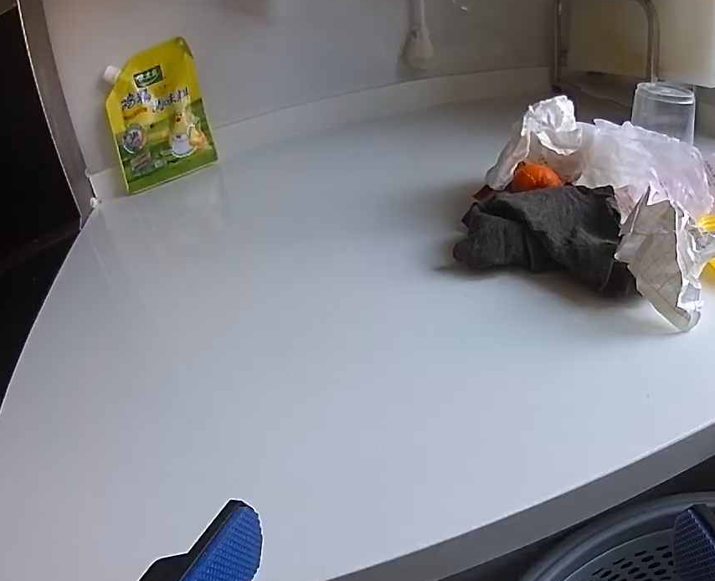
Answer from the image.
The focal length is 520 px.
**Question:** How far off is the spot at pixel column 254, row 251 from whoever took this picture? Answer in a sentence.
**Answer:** The spot at pixel column 254, row 251 is at a depth of 40.5 centimeters.

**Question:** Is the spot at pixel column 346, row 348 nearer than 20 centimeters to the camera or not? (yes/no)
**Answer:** no

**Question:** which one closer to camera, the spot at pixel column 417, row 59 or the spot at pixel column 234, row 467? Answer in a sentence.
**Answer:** Of the spot at pixel column 417, row 59 and the spot at pixel column 234, row 467, the camera is closer to the spot at pixel column 234, row 467.

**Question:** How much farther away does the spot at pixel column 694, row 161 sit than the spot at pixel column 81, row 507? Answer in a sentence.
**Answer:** The offset in depth of the spot at pixel column 694, row 161 relative to the spot at pixel column 81, row 507 is 6.3 centimeters.

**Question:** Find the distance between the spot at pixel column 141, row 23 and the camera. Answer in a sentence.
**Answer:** From the viewpoint of this photo, the spot at pixel column 141, row 23 is 54.8 centimeters away.

